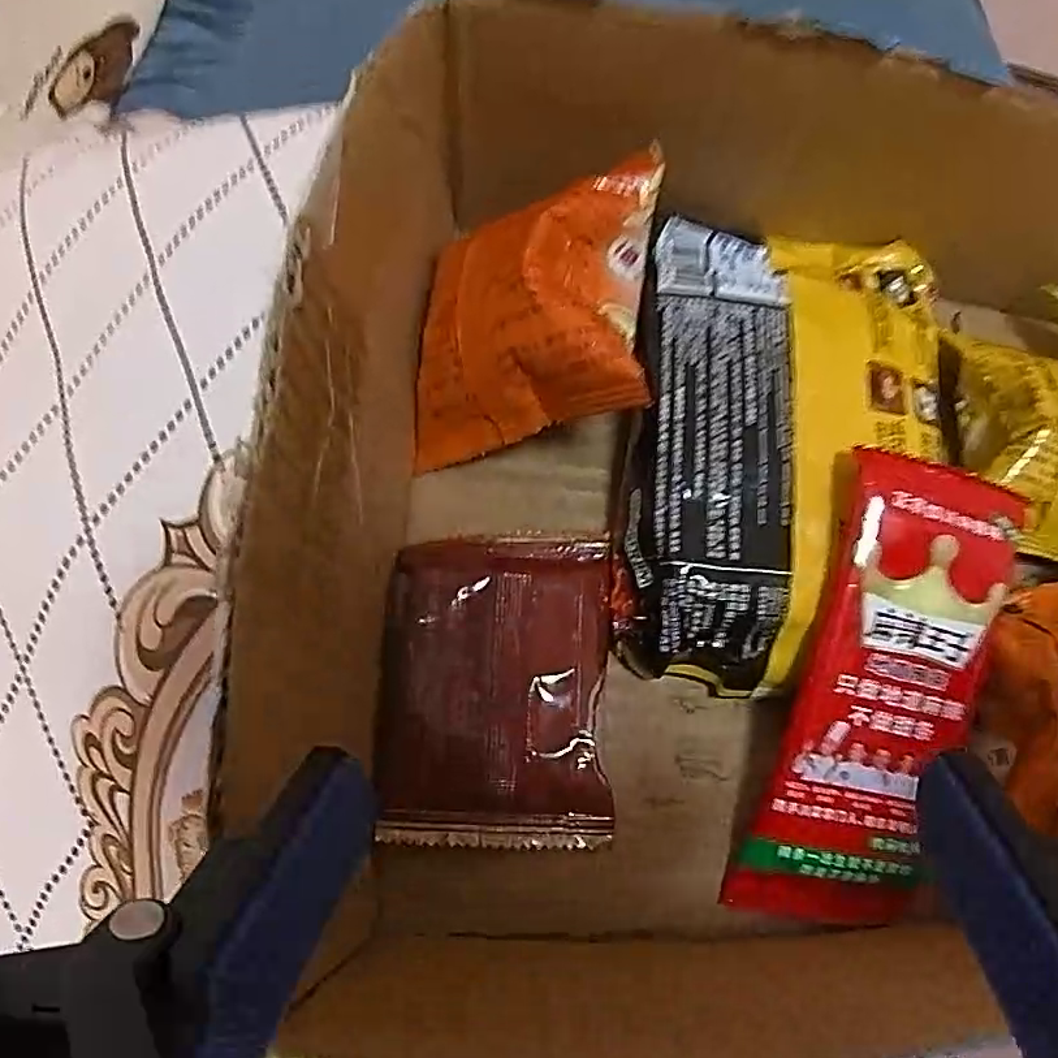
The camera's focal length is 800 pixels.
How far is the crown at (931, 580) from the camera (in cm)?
21.5
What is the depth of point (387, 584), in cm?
20.7
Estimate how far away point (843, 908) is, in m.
0.202
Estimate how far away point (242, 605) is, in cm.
12.1
